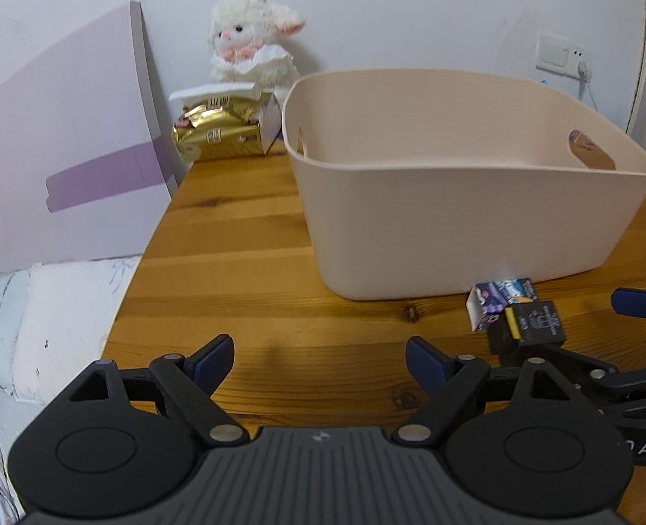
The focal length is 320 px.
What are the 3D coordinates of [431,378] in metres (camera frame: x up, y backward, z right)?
(-0.044, -0.111, 0.041)

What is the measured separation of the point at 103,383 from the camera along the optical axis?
0.079m

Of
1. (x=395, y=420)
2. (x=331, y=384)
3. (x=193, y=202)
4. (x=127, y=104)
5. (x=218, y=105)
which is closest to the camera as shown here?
(x=395, y=420)

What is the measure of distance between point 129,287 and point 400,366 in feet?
0.805

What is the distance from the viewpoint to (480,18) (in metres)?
0.420

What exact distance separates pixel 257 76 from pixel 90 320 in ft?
1.948

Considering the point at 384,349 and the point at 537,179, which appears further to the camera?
the point at 384,349

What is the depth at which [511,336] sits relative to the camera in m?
0.163

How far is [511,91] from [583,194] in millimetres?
209

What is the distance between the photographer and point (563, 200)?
0.143 meters

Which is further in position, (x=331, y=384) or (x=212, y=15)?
(x=212, y=15)

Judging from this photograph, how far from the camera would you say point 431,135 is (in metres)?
0.317

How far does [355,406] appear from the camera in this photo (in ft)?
0.585

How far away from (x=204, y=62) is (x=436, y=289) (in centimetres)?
57.1

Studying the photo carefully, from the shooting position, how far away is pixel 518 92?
272 millimetres

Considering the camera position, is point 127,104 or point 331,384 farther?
point 127,104

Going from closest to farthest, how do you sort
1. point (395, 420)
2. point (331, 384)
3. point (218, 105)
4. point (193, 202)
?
point (395, 420), point (331, 384), point (193, 202), point (218, 105)

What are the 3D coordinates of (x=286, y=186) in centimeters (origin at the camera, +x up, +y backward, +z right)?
(8.3, -34.6, -4.0)

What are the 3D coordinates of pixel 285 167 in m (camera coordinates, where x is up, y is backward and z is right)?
(0.114, -0.374, -0.045)

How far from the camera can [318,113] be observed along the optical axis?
0.289 meters

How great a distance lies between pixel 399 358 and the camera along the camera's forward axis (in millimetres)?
197

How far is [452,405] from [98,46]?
69.9cm

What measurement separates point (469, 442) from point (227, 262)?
25.0cm
